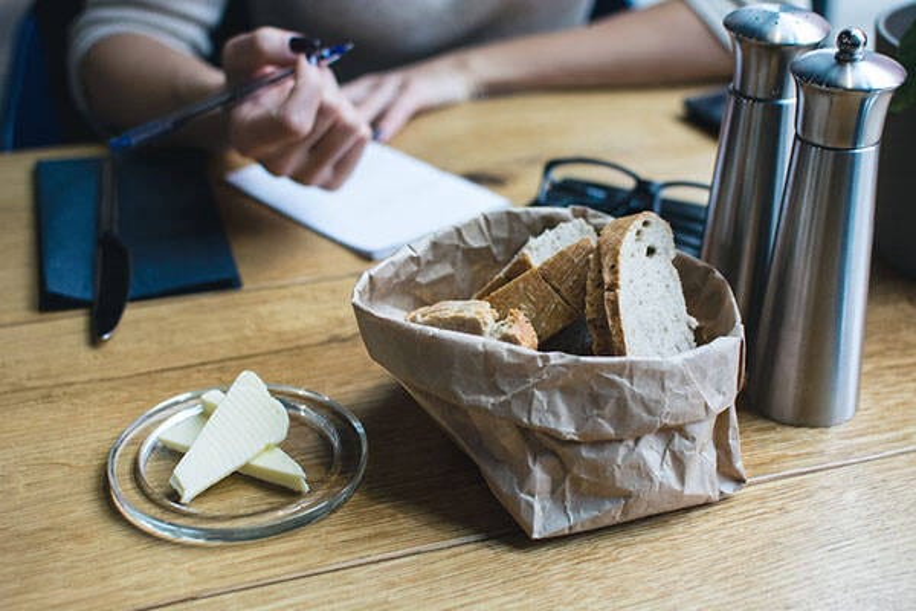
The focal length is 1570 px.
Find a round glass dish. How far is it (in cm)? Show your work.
Position in the image: (238, 492)
Opposite edges: (110, 492), (364, 455)
Size in pixels = sqrt((364 - 110)**2 + (492 - 455)**2) = 257 px
True size ~ 11.7 cm
Depth = focal length * true size / size in pixels = 1570 * 11.7 / 257 = 71.5 cm
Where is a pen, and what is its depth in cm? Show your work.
Position in the image: (216, 101)
Opposite edges: (109, 147), (350, 43)
Size in pixels = sqrt((350 - 109)**2 + (147 - 43)**2) = 262 px
True size ~ 15.9 cm
Depth = focal length * true size / size in pixels = 1570 * 15.9 / 262 = 95.3 cm
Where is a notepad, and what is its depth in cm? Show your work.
Position in the image: (373, 200)
Opposite edges: (226, 179), (507, 203)
Size in pixels = sqrt((507 - 226)**2 + (203 - 179)**2) = 282 px
True size ~ 17.7 cm
Depth = focal length * true size / size in pixels = 1570 * 17.7 / 282 = 98.5 cm
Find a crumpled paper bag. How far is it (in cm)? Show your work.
Position in the image: (561, 397)
Opposite edges: (356, 284), (744, 480)
Size in pixels = sqrt((744 - 356)**2 + (480 - 284)**2) = 435 px
True size ~ 19.0 cm
Depth = focal length * true size / size in pixels = 1570 * 19.0 / 435 = 68.6 cm
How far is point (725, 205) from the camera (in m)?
0.781
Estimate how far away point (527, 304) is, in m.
0.726
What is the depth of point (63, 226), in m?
0.941
